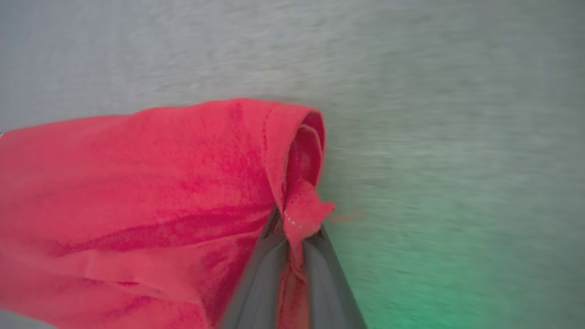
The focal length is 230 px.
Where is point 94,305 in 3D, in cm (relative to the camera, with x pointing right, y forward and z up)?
(-14.2, 15.5, -10.2)

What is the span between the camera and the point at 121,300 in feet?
0.497

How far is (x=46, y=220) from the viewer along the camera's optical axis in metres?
0.172

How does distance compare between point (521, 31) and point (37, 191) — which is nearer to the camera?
point (521, 31)

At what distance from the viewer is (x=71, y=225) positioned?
0.167 metres

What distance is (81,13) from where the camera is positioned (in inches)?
6.00

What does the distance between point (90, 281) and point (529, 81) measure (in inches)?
10.99

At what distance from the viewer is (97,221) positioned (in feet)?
0.526

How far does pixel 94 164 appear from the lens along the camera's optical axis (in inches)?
5.93

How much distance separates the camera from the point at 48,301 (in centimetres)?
15.8

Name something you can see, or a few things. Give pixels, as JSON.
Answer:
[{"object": "garment", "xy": [137, 192]}]

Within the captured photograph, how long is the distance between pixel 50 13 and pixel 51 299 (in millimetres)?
223

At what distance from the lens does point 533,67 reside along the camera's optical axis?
0.272 feet

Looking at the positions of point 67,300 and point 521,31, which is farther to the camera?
point 67,300

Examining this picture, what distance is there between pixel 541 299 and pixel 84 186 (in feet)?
0.867

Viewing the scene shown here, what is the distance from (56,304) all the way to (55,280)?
0.017m

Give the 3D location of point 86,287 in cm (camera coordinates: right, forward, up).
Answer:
(-15.2, 16.0, -9.2)
